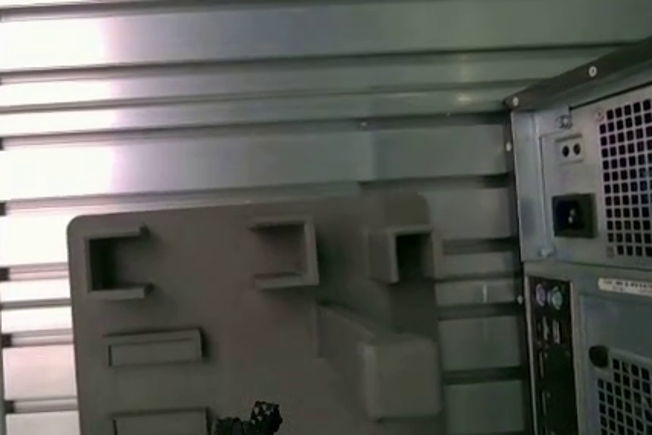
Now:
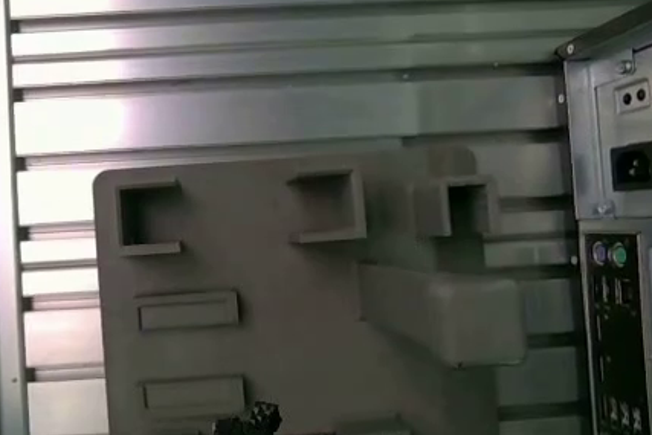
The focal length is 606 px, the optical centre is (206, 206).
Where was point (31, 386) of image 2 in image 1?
[9, 418]
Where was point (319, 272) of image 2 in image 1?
[280, 311]
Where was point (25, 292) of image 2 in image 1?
[3, 329]
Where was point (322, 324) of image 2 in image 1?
[282, 360]
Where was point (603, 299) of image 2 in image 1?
[544, 338]
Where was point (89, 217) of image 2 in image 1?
[64, 259]
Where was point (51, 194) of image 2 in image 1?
[28, 237]
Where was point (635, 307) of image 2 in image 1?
[569, 348]
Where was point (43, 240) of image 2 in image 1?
[21, 280]
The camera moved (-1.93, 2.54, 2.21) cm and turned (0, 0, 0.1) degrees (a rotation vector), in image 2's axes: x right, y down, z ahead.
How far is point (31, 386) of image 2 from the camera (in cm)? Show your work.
Match in image 1: (9, 418)
Lens distortion: small
Corrected for the turn = (9, 418) rotated by (0, 0, -0.1) degrees = (9, 418)
Parallax in y = 418 − 386 = 32 px
Pixels from centre = 418 − 206 = 212 px
Depth = (focal length × move down − pixels from centre × move ahead) ÷ parallax = (606 × 2.54 − 212 × 2.21) ÷ 32 = (1539.24 − 468.52) ÷ 32 = 1070.72 ÷ 32 = 33.5 cm
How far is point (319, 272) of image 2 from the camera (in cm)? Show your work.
Match in image 1: (280, 311)
Lens distortion: small
Corrected for the turn = (280, 311) rotated by (0, 0, -0.1) degrees = (280, 311)
Parallax in x = 280 − 319 = -39 px
Pixels from centre = 280 − 206 = 74 px
Depth = (focal length × move right − pixels from centre × move ahead) ÷ parallax = (606 × (-1.93) − 74 × 2.21) ÷ (-39) = (-1169.58 − 163.54) ÷ (-39) = -1333.12 ÷ (-39) = 34.2 cm
